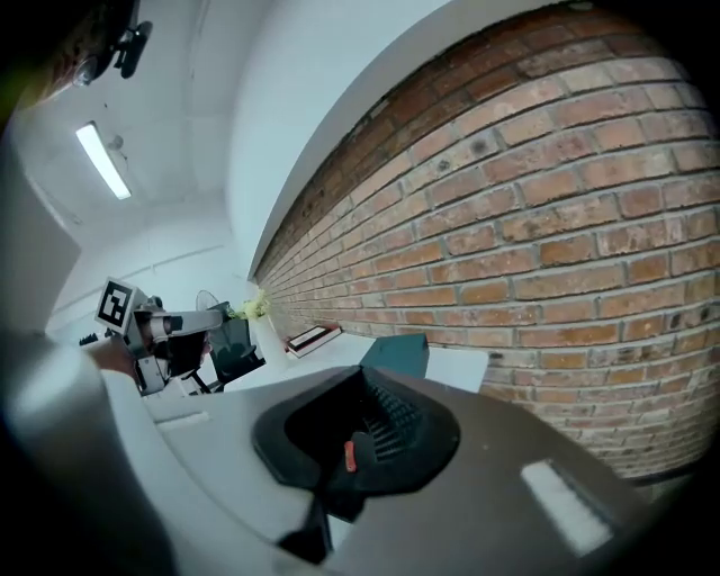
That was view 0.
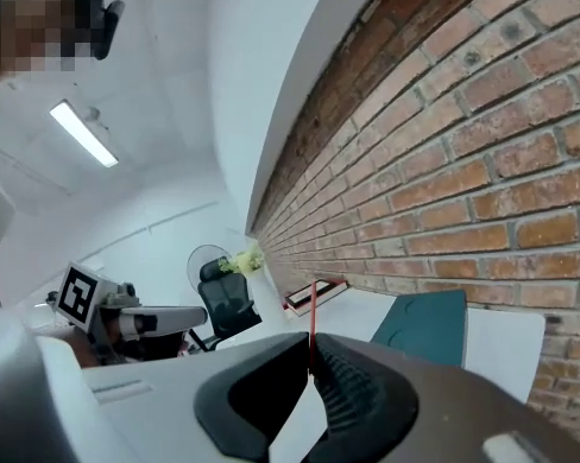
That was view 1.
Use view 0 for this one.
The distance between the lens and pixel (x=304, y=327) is 131.7 centimetres.
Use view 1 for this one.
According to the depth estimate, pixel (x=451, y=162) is 24.0 centimetres from the camera.
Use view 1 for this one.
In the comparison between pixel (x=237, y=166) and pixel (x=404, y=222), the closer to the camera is pixel (x=404, y=222).
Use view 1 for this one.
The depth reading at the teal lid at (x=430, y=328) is 20.5 centimetres.
